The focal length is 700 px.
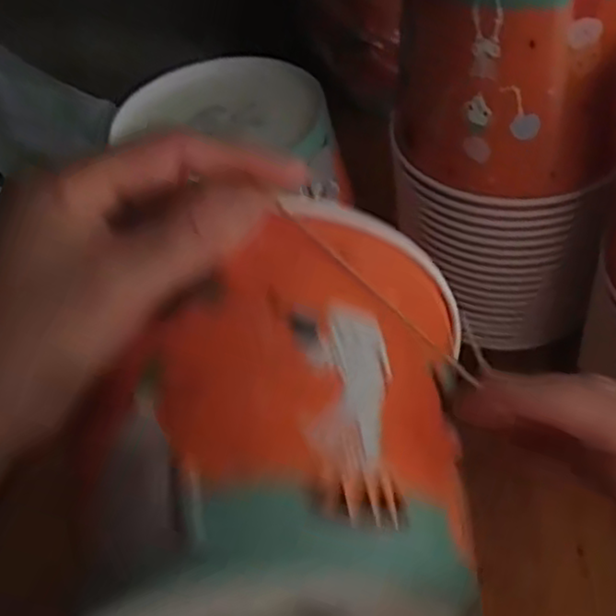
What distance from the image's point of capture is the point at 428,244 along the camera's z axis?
46.6 centimetres

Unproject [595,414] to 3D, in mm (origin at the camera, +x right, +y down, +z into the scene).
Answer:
(79, 30, 181)

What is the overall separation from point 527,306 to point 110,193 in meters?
0.33

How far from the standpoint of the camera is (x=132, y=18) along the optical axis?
0.90m

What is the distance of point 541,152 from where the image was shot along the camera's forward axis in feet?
1.26

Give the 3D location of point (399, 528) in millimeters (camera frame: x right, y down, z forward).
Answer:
(27, 64, 195)

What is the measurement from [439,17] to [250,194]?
0.635ft

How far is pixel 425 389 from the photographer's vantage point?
233mm

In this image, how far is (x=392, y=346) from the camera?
0.23 metres

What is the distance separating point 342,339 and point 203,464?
0.200 ft

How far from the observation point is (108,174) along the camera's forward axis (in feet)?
0.76

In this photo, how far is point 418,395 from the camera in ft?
0.75

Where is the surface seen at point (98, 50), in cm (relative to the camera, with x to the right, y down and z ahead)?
(-23.8, -29.9, 90.2)

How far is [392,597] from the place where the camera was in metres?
0.22

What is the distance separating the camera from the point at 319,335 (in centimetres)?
22.5
